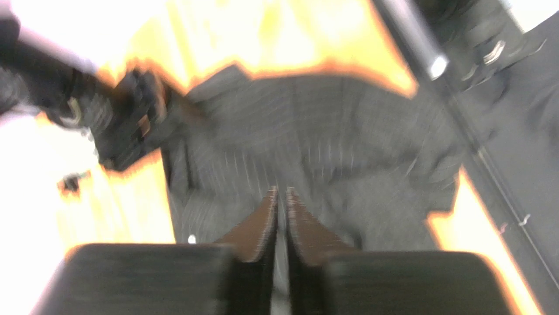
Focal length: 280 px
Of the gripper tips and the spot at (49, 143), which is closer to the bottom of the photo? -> the gripper tips
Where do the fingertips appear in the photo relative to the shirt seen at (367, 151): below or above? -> below
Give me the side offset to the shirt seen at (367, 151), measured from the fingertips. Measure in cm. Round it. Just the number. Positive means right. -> +9
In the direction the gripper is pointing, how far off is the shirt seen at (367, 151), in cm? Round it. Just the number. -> 13
